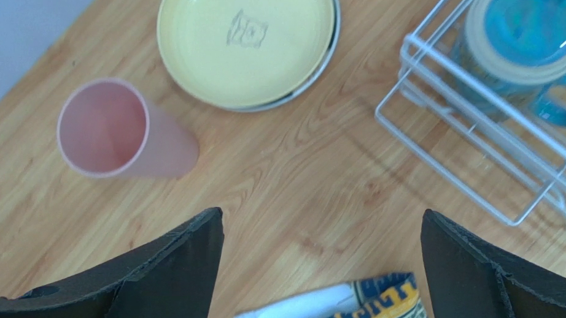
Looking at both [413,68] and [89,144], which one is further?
[89,144]

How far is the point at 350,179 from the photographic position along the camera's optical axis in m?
0.431

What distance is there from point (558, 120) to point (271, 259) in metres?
0.313

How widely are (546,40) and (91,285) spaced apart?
11.88 inches

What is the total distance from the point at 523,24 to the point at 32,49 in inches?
21.68

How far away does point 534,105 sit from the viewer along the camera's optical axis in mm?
335

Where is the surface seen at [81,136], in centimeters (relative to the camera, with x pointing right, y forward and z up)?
(-18.4, 38.8, 2.0)

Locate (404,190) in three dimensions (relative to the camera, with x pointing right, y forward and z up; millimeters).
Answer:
(130, 416, -34)

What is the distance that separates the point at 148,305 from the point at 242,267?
1.201ft

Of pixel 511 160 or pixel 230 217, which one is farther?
pixel 230 217

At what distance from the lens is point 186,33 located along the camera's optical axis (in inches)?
19.02

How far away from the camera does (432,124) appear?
420 millimetres

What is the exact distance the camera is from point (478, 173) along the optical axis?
1.314ft

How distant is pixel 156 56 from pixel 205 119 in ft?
0.348

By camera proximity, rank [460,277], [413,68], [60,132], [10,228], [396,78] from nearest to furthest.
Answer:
[460,277] → [413,68] → [60,132] → [396,78] → [10,228]

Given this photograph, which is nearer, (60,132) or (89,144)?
(60,132)

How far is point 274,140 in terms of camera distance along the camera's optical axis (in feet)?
1.504

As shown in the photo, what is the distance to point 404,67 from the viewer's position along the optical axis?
1.192ft

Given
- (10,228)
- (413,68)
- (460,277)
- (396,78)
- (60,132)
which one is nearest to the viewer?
(460,277)

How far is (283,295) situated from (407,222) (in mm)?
155

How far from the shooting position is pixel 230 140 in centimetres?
47.0

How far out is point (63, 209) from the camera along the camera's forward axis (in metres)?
0.505

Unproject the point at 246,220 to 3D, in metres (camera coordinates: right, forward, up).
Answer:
(-0.040, 0.451, -0.069)
